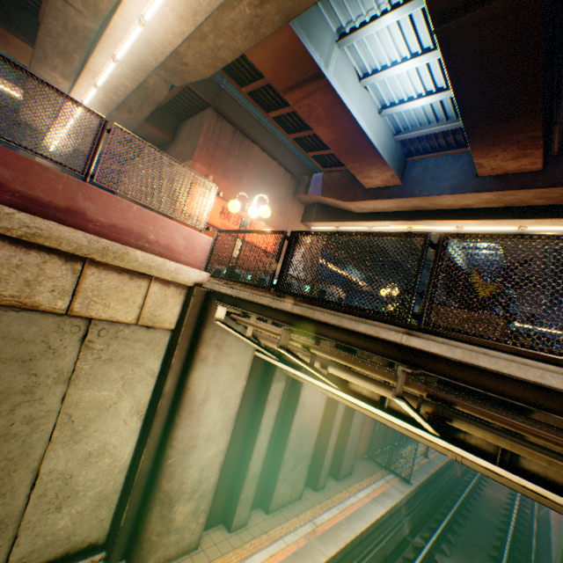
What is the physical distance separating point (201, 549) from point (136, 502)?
6.97ft

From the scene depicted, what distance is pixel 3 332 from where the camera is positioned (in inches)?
173

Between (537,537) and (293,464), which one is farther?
(537,537)

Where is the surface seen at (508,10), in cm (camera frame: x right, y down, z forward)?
(516, -618, 641)

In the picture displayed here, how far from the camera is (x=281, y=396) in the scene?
805 cm

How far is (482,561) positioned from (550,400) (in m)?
13.8

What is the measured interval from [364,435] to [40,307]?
14175 mm

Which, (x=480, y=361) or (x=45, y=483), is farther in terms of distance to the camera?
(x=45, y=483)

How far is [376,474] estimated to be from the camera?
1259cm

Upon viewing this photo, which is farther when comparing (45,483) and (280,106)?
(280,106)

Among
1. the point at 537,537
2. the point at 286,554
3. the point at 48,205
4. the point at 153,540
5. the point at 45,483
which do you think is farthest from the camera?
the point at 537,537

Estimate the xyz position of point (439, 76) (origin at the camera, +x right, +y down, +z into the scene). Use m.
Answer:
(5.67, -7.37, 10.10)

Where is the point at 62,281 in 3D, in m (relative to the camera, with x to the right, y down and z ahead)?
(-3.73, 0.01, 4.81)

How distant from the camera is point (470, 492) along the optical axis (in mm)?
15969

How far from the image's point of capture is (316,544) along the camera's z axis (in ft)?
25.5

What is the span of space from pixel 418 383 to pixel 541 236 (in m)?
2.10

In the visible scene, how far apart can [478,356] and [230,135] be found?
16566 mm

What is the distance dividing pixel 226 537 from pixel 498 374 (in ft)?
26.1

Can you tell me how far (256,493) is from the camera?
27.7 feet

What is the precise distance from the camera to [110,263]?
5.13m

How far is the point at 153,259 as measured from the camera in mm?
5656

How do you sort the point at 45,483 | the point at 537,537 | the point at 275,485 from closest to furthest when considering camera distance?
the point at 45,483, the point at 275,485, the point at 537,537

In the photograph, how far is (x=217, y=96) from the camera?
15.1 m
